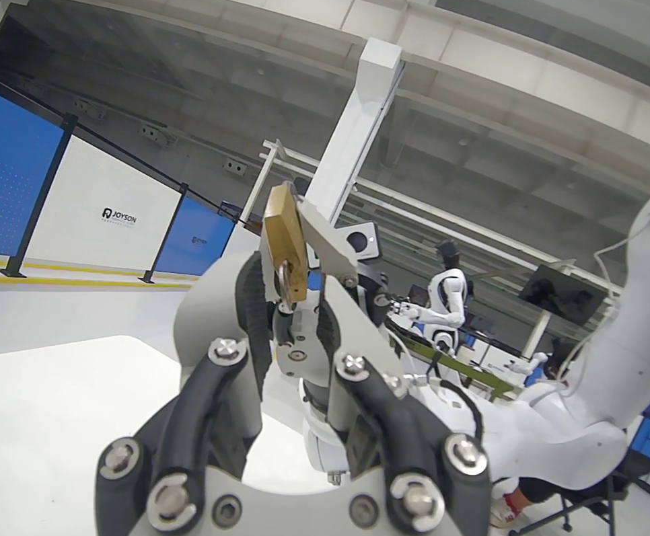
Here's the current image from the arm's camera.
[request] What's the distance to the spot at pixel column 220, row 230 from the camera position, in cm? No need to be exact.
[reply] I'd say 456 cm.
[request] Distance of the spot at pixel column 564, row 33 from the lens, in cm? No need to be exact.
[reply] I'd estimate 656 cm.
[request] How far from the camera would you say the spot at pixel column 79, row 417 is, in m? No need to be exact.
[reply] Estimated at 0.39 m.
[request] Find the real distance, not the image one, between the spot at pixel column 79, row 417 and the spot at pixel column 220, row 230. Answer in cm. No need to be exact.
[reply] I'd say 439 cm.
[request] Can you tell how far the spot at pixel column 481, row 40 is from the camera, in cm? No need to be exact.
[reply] The camera is 613 cm from the spot at pixel column 481, row 40.
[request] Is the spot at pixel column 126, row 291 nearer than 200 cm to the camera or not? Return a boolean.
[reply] False
